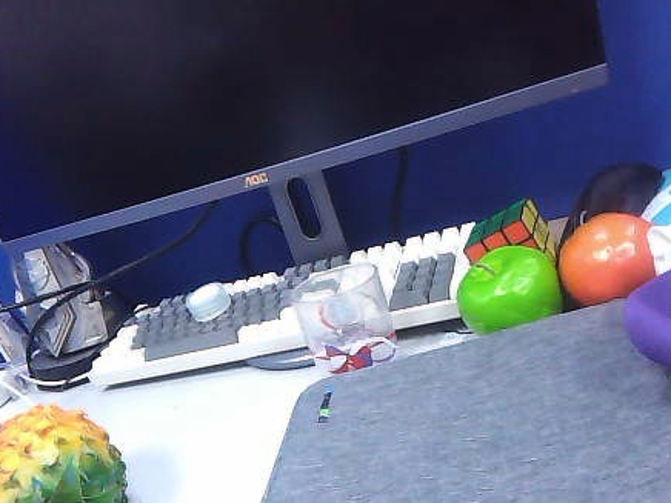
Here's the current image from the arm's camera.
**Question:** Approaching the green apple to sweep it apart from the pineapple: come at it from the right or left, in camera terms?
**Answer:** left

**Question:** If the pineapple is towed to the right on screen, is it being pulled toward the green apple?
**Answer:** yes

